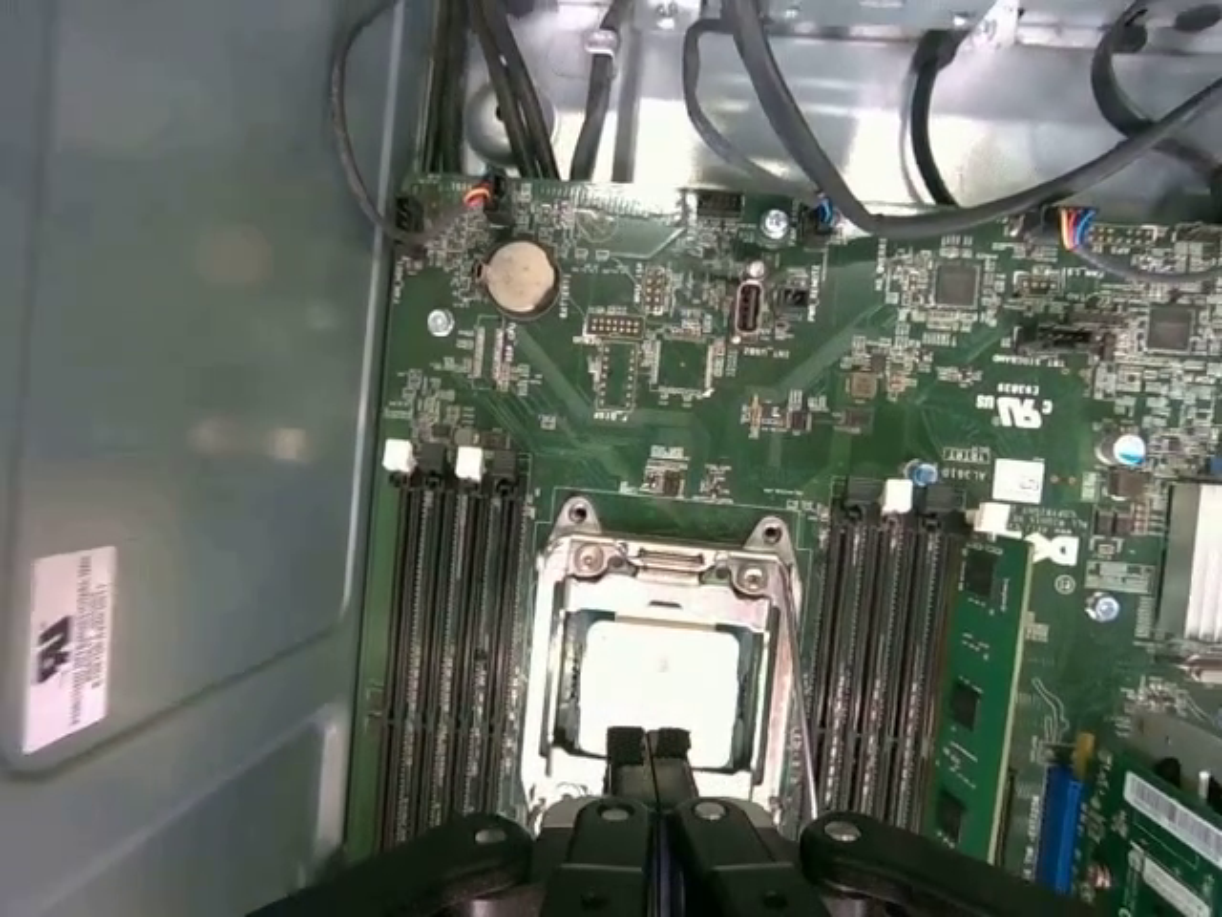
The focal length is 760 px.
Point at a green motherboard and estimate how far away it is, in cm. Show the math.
Pixel: (663, 402)
Edge pixels: (373, 516), (1165, 548)
Size in the image = sqrt((1165 - 373)^2 + (548 - 516)^2) = 793 px
Real size ≈ 22.5 cm
Depth = focal length * real size / size in the image = 760 * 22.5 / 793 = 21.6 cm
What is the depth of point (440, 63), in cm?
23.6
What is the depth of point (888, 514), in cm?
20.1
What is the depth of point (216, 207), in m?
0.14
